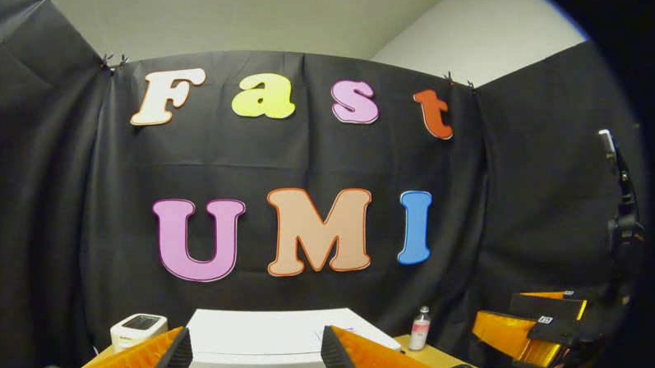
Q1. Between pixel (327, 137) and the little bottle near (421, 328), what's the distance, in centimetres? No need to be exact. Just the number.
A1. 79

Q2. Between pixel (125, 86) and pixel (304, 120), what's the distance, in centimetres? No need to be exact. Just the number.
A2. 77

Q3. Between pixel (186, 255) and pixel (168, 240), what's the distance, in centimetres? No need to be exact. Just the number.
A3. 8

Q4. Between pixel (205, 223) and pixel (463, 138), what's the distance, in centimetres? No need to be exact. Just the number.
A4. 112

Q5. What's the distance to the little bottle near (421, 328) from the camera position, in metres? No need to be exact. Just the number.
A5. 0.68

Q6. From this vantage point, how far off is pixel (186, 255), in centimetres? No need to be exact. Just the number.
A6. 68

